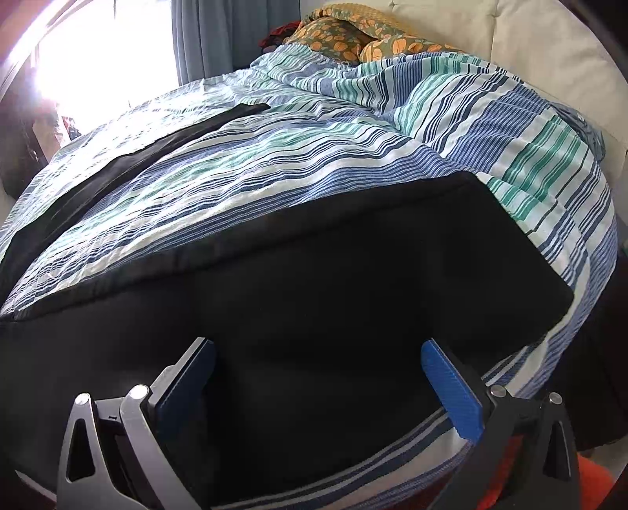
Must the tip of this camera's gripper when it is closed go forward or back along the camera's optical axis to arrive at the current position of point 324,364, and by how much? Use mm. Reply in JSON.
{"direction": "back", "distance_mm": 25}

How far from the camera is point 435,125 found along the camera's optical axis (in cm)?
25.4

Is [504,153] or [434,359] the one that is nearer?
[434,359]

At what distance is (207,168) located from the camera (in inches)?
9.21

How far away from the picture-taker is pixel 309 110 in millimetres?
367

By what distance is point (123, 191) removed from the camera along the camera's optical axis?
0.810 feet

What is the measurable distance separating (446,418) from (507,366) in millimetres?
46

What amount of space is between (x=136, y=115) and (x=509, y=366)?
1381 millimetres

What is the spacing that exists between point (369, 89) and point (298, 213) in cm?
39.2

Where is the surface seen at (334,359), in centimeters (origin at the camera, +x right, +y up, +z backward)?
(0.9, -4.2, -10.5)

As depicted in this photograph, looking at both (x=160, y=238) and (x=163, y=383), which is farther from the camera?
(x=160, y=238)

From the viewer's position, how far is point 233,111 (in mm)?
415

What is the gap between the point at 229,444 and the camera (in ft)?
0.280

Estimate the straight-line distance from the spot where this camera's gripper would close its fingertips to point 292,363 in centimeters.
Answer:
2.8

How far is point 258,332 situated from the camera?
11.2cm

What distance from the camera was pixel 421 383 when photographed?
0.099 meters

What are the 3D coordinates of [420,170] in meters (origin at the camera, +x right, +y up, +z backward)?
(0.095, 0.087, -0.189)

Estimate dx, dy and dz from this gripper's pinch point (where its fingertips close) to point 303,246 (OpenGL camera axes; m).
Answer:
(-0.007, 0.048, -0.006)

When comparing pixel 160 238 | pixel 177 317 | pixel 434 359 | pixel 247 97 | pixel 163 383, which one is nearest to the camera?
pixel 163 383

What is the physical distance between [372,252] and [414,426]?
9.4 cm

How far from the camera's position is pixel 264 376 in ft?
0.334

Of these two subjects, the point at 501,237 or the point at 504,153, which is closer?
the point at 501,237

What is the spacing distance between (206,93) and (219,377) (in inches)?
42.72

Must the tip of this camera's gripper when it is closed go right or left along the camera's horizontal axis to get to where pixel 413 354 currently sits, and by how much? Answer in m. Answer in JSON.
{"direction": "right", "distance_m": 0.047}

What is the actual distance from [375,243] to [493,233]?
90mm

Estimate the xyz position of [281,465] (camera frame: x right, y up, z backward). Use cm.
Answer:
(-1.5, -8.8, -8.0)

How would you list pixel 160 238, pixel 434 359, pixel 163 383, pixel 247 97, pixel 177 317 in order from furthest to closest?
pixel 247 97 > pixel 160 238 > pixel 177 317 > pixel 434 359 > pixel 163 383
